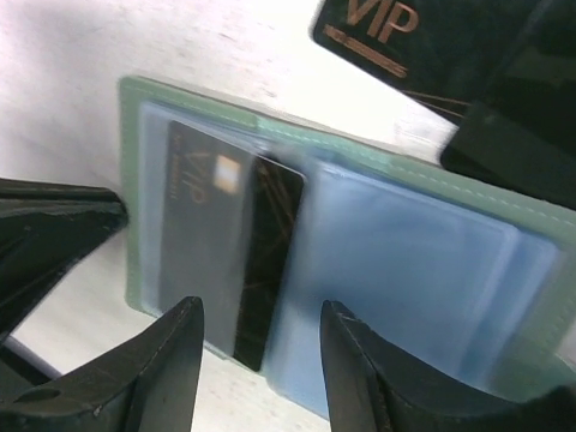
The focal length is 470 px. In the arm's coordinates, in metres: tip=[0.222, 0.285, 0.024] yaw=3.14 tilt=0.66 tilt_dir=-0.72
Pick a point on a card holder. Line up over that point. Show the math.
Card holder: pixel (525, 265)
Spot straight below the gripper: (285, 286)
Error right in the image ~ 0.069 m
Error up in the image ~ 0.025 m
Image right, in the arm's axes = (cos(yaw), sin(yaw)) = (cos(3.14), sin(3.14)) = (-1.000, 0.002)
Image up, in the arm's axes = (-sin(yaw), cos(yaw)) = (-0.002, -1.000)
Move = error right * image right + error up * image up = 0.069 * (-1.000, 0.002) + 0.025 * (-0.002, -1.000) = (-0.069, -0.025) m
New position = tip + move = (0.222, 0.285) + (-0.069, -0.025) = (0.153, 0.260) m
Distance to move = sqrt((-0.069)**2 + (-0.025)**2) = 0.073 m
Lined up already (within 0.02 m)? 0.073 >= 0.02, so no
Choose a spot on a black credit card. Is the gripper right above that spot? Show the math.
Black credit card: pixel (231, 208)
Spot straight below the gripper: (285, 286)
Error right in the image ~ -0.021 m
Error up in the image ~ 0.024 m
Image right, in the arm's axes = (cos(yaw), sin(yaw)) = (cos(3.14), sin(3.14)) = (-1.000, 0.002)
Image up, in the arm's axes = (-sin(yaw), cos(yaw)) = (-0.002, -1.000)
Move = error right * image right + error up * image up = -0.021 * (-1.000, 0.002) + 0.024 * (-0.002, -1.000) = (0.021, -0.024) m
New position = tip + move = (0.222, 0.285) + (0.021, -0.024) = (0.243, 0.261) m
Distance to move = sqrt(0.021**2 + (-0.024)**2) = 0.032 m
Lined up (within 0.02 m)? 0.032 >= 0.02, so no
